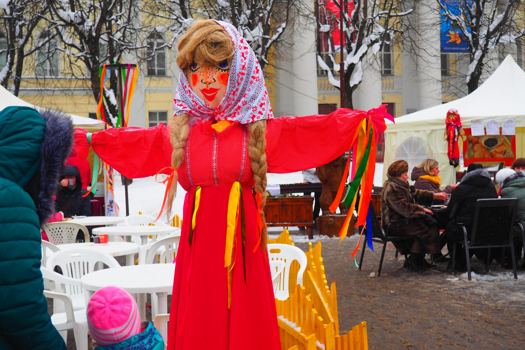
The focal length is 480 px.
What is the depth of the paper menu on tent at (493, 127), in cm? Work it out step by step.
Endpoints: (492, 118), (492, 134)
Physical size ≈ 35.5 cm
Apparent size = 134 - 118 = 16 px
Distance = focal length · physical size / apparent size = 480 · 35.5 / 16 = 1065.0 cm
